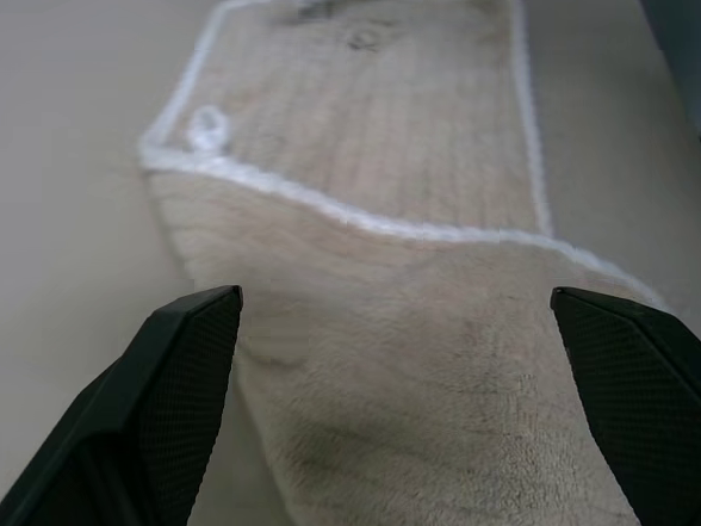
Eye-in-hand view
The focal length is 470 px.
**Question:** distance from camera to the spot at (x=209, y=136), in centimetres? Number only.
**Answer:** 23.1

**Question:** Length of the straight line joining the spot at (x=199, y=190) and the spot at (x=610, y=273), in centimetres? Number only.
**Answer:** 17.6

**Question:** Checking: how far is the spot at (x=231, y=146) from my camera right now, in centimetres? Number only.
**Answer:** 23.0

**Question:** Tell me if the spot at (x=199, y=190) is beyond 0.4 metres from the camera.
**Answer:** nope

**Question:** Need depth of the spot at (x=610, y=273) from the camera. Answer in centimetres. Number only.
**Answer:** 18.0

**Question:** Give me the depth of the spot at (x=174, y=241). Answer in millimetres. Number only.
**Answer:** 200

